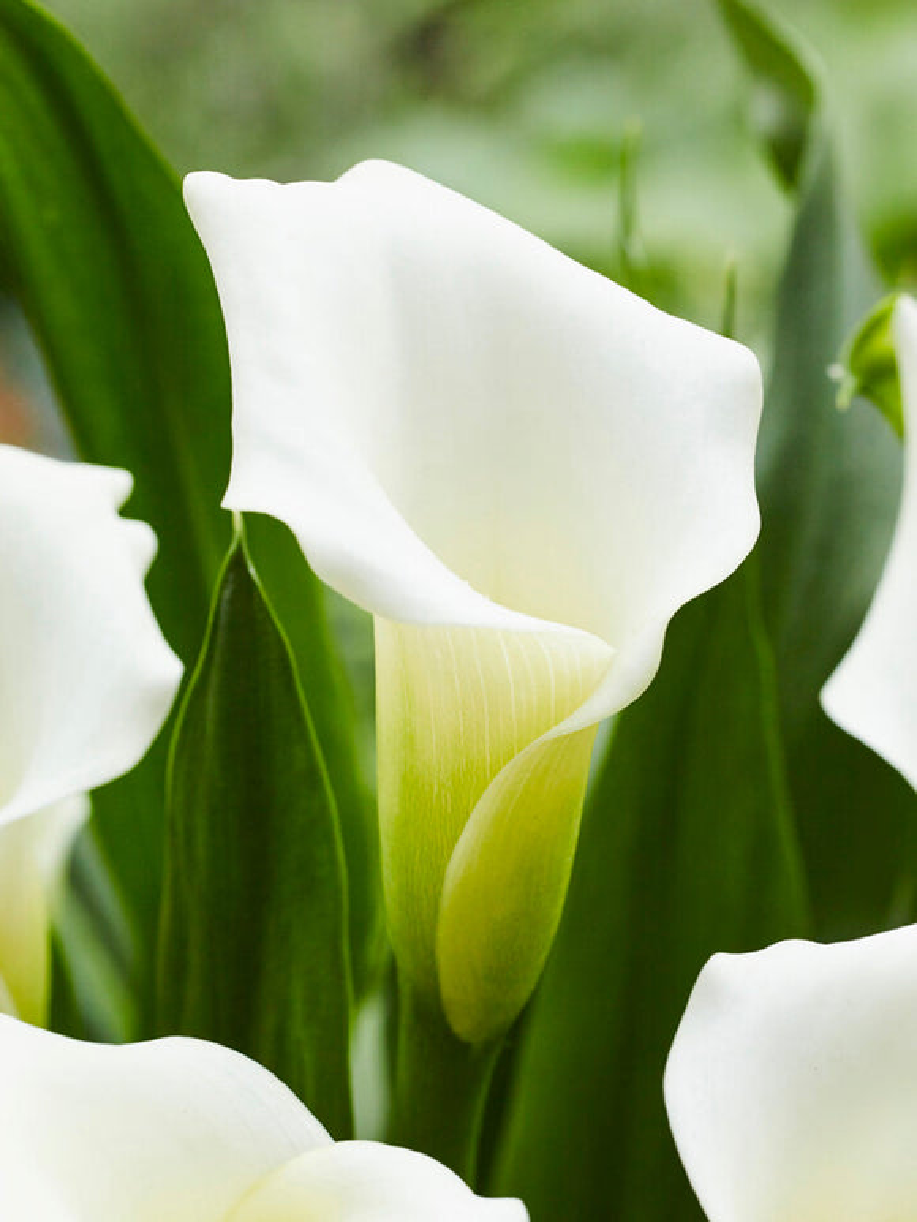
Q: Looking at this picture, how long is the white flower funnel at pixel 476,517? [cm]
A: 10.3 cm
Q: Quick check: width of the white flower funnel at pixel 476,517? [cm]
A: 6.4 cm
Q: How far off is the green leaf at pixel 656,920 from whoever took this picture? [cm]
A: 35.3 cm
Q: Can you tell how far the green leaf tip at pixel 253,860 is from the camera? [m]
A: 0.320 m
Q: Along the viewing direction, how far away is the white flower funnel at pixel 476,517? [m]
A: 0.312 m
